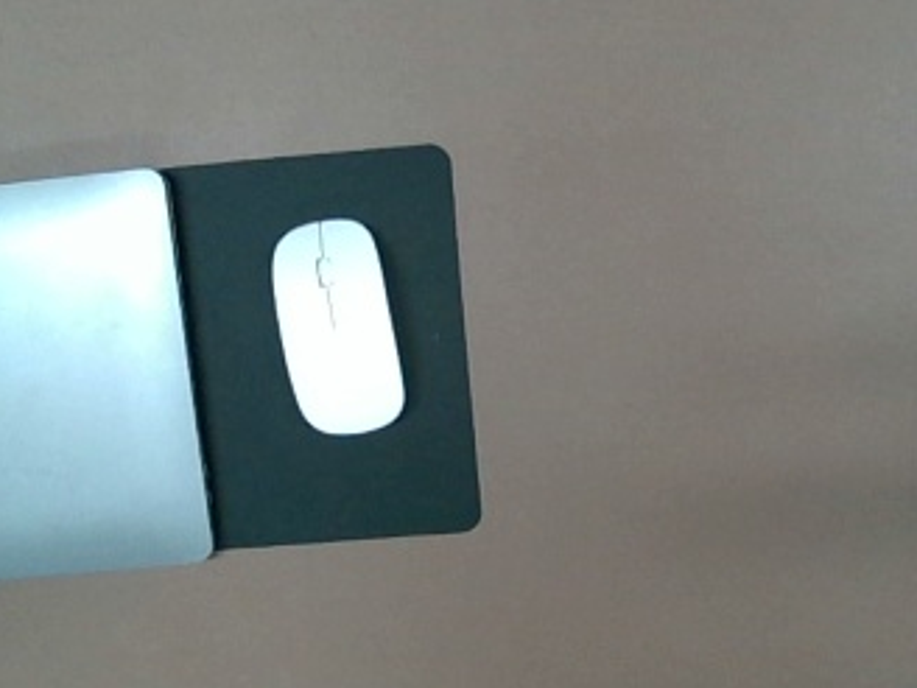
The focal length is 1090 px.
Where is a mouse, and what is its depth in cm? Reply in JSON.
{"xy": [342, 325], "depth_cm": 56.7}
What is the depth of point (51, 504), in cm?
58.4
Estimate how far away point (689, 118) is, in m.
0.568
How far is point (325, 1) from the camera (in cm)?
56.5
